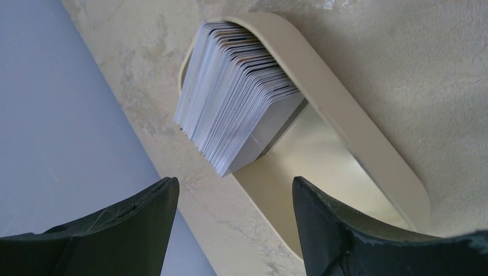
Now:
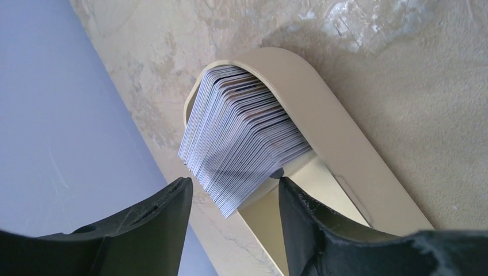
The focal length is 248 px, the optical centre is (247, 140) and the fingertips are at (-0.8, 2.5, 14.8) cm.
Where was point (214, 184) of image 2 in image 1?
[210, 140]
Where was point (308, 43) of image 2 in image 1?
[289, 7]
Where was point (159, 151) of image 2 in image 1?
[150, 140]
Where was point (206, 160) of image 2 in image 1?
[202, 115]
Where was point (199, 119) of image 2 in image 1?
[195, 74]
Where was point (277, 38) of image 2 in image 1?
[262, 6]
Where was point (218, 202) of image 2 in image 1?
[213, 161]
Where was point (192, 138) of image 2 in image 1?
[188, 98]
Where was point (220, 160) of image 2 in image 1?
[216, 111]
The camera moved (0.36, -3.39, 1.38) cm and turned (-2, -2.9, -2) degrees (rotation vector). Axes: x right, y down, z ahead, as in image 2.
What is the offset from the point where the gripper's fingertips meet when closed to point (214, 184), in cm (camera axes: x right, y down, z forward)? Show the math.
In image 1: (210, 140)
Lens distortion: small
Without the rotation = (210, 140) rotated by (2, 2.9, 2) degrees = (223, 130)
Parallax in y = 130 - 184 = -54 px
Pixels from centre = 130 - 140 = -10 px
Depth = (focal length * move down - pixels from centre * move ahead) / parallax = (248 * (-3.39) - (-10) * 1.38) / (-54) = (-840.72 - (-13.8)) / (-54) = -826.92 / (-54) = 15.3 cm
Right of the camera = (x - centre x) * depth / focal length = (214 - 247) * 15.3 / 248 = -2.0 cm
Down from the camera = (y - centre y) * depth / focal length = (184 - 140) * 15.3 / 248 = 2.7 cm
From the fingertips = (right, down, depth) - fingertips = (-2.0, 2.7, 15.3) - (-0.8, 2.5, 14.8) = (-1.2, 0.2, 0.5) cm
Between the fingers? yes
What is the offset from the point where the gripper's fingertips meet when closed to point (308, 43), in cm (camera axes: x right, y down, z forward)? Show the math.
In image 1: (289, 7)
Lens distortion: small
Without the rotation = (289, 7) rotated by (2, 2.9, 2) degrees = (308, -4)
Parallax in y = -4 - 43 = -47 px
Pixels from centre = -4 - 140 = -144 px
Depth = (focal length * move down - pixels from centre * move ahead) / parallax = (248 * (-3.39) - (-144) * 1.38) / (-47) = (-840.72 - (-198.72)) / (-47) = -642 / (-47) = 13.7 cm
Right of the camera = (x - centre x) * depth / focal length = (308 - 247) * 13.7 / 248 = 3.4 cm
Down from the camera = (y - centre y) * depth / focal length = (43 - 140) * 13.7 / 248 = -5.4 cm
From the fingertips = (right, down, depth) - fingertips = (3.4, -5.4, 13.7) - (-0.8, 2.5, 14.8) = (4.2, -7.9, -1.1) cm
Between the fingers? no
